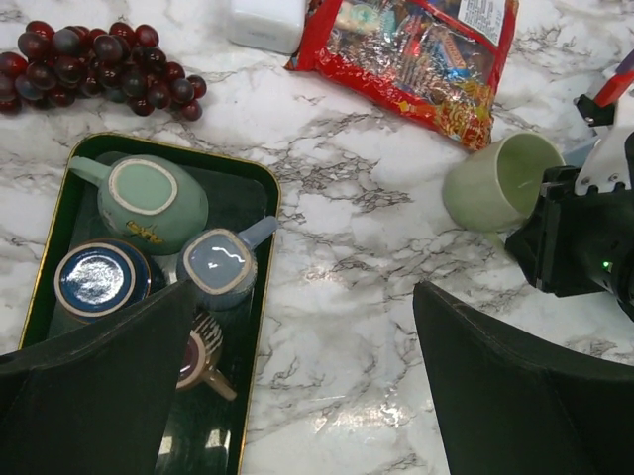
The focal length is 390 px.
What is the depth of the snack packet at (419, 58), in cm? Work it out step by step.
Actual size ≈ 22.4 cm
Endpoints: (304, 33), (499, 76)
Apparent size = √((499 - 304)² + (76 - 33)²) = 200 px
Depth = focal length · actual size / apparent size = 390 · 22.4 / 200 = 43.7 cm
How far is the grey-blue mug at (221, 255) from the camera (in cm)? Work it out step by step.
Actual size ≈ 5.1 cm
Endpoints: (188, 242), (255, 269)
Apparent size = √((255 - 188)² + (269 - 242)²) = 72 px
Depth = focal length · actual size / apparent size = 390 · 5.1 / 72 = 27.6 cm
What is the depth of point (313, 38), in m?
0.393
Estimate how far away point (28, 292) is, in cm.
32.1
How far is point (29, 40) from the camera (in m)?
0.294
